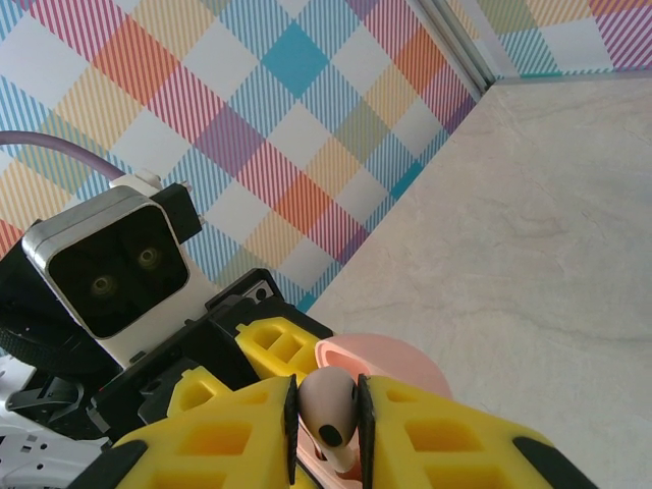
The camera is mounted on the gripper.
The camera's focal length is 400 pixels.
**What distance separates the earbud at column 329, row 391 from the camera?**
Approximately 8.1 centimeters.

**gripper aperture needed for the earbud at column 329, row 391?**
1.1 centimeters, roughly.

